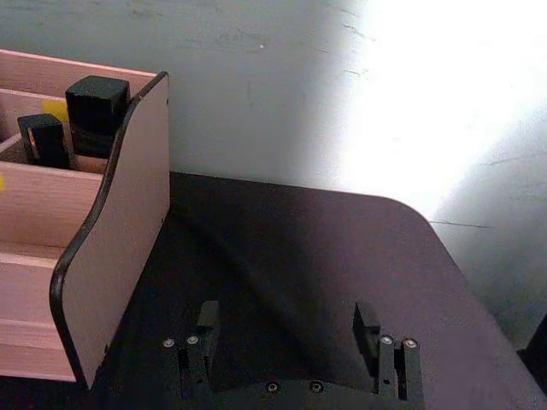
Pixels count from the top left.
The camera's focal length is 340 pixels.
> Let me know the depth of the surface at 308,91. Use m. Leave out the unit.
0.374
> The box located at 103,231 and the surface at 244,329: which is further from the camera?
surface at 244,329
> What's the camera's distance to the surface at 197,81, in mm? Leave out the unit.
363
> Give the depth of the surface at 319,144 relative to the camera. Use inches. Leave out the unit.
16.2
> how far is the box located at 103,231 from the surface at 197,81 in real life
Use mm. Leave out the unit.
231
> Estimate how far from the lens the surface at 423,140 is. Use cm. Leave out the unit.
41.2
